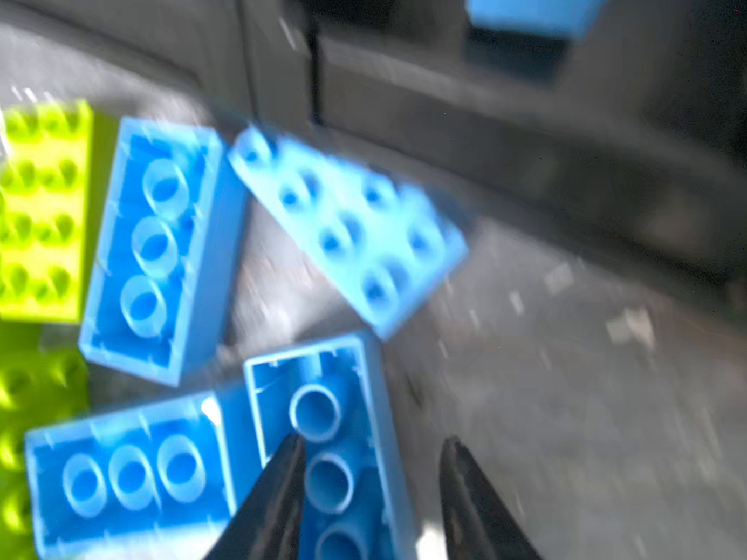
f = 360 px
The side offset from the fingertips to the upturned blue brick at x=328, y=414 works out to 0.011 m left.
